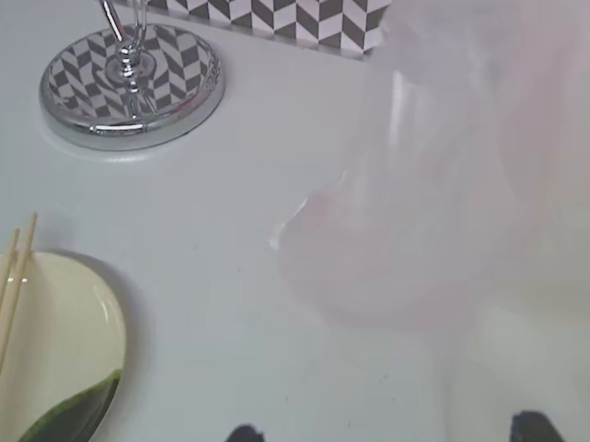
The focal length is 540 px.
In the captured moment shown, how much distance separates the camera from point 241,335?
1.147 ft

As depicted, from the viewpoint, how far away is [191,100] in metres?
0.464

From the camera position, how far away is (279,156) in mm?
446

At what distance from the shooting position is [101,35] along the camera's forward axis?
511 mm

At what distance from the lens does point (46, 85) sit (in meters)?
0.466

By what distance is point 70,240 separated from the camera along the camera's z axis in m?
0.395

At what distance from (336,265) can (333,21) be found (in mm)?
243

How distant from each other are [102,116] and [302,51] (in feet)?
0.676

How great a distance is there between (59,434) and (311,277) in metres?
0.160

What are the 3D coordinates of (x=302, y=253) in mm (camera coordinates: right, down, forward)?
(9, 19, 386)

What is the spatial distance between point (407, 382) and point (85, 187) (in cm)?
26.5

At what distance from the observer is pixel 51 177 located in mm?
429

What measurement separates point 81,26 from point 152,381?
0.378 meters

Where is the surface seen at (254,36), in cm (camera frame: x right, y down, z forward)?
(-3.8, -18.1, 55.3)

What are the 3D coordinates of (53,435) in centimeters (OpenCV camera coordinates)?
(-11.9, 9.8, 30.6)

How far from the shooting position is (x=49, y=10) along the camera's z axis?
0.577m

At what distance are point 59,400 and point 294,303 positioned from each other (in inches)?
5.44

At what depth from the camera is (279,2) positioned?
51.2 cm
